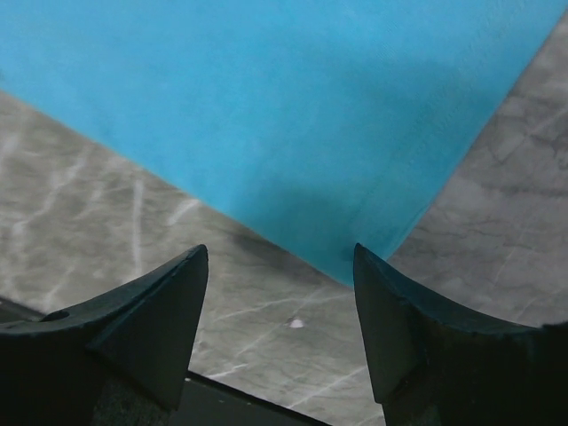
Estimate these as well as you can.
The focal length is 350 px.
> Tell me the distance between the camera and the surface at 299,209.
15.0 centimeters
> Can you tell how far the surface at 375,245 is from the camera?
15.2 centimeters
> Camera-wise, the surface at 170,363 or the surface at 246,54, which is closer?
the surface at 170,363
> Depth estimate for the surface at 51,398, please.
5.8 centimeters
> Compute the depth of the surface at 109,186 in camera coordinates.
16.3 centimeters
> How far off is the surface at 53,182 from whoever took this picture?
16.7 centimeters
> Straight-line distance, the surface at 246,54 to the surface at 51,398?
11.3 centimeters
